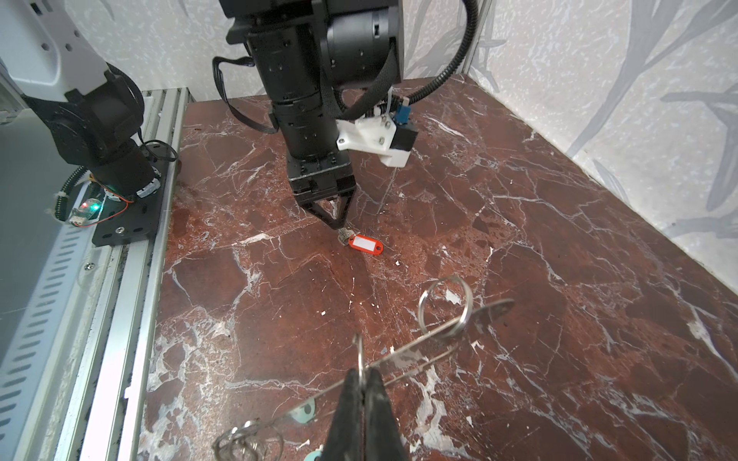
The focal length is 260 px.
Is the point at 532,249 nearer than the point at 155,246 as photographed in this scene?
No

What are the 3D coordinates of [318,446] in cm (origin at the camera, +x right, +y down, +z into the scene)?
(-3.7, 17.8, 23.1)

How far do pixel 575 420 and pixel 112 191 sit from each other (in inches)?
23.89

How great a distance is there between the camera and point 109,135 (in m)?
0.305

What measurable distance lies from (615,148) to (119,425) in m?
0.784

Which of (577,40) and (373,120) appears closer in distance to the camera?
(373,120)

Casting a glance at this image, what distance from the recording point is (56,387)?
246 mm

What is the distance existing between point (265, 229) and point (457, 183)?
32.3 centimetres

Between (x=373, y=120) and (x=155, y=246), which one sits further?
(x=155, y=246)

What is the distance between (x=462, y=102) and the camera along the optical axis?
62.4cm

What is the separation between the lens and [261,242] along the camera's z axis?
1.170 ft

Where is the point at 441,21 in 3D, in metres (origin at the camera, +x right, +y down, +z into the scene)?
(0.208, -0.506, 0.663)

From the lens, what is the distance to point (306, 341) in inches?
11.13

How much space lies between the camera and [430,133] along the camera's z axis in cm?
53.5

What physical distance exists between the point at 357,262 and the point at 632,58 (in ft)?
1.800

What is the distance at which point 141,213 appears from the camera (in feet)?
1.192

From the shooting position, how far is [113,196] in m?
0.369

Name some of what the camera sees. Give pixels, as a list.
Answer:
- keyring (365, 244)
